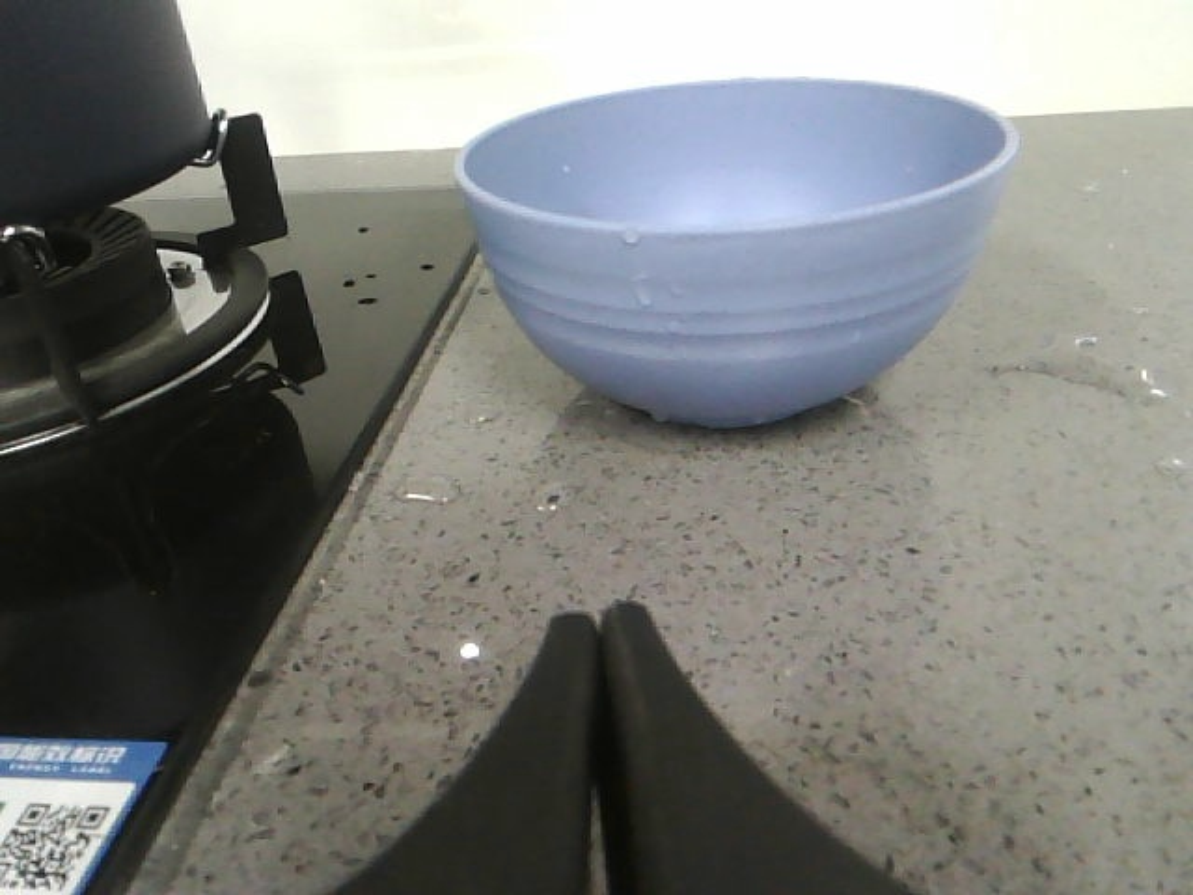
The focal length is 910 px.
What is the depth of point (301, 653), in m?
0.196
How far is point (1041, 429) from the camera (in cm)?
24.7
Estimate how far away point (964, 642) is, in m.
0.185
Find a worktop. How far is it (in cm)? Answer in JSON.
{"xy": [932, 616], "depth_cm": 19.2}
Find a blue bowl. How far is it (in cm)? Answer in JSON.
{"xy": [739, 241], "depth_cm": 18.8}
